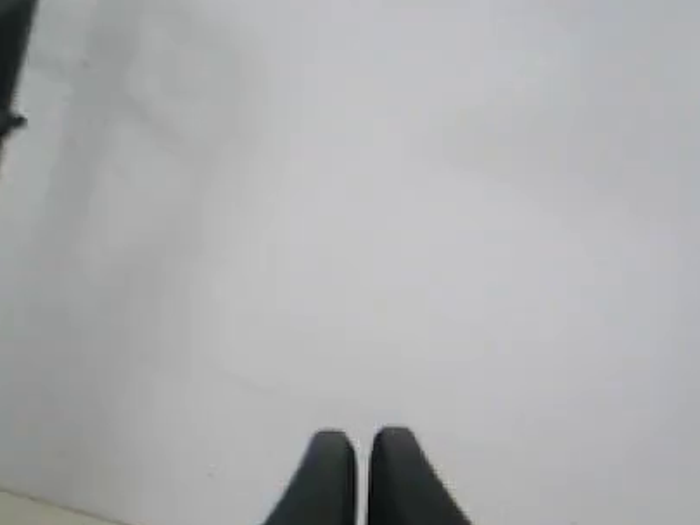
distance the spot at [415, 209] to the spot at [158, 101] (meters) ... 0.149
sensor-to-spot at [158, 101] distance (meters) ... 0.447
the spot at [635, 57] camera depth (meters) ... 0.424
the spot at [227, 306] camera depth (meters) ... 0.511
